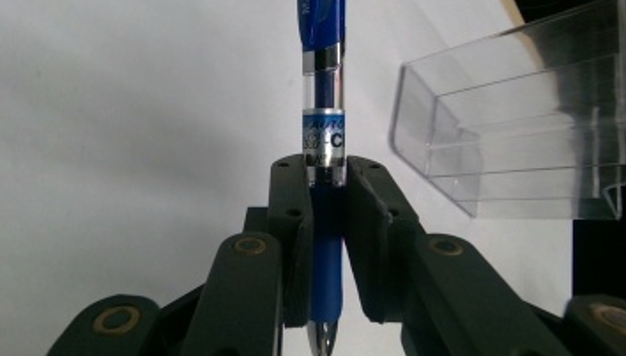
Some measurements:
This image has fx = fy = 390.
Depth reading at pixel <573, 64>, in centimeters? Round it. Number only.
17

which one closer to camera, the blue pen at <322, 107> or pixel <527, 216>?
blue pen at <322, 107>

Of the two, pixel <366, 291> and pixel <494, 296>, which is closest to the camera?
pixel <494, 296>

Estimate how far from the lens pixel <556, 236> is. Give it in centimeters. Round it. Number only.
48

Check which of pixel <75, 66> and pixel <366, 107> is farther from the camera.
pixel <366, 107>

